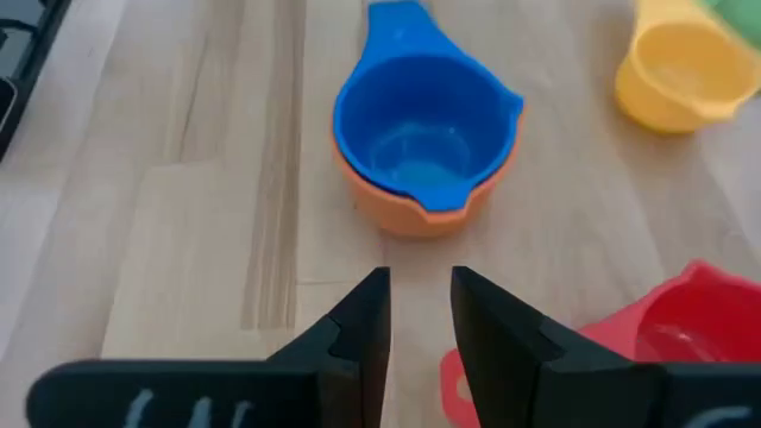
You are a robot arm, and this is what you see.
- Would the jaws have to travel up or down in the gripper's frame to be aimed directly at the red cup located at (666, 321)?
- down
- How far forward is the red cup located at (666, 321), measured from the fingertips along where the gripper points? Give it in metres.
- approximately 0.049 m
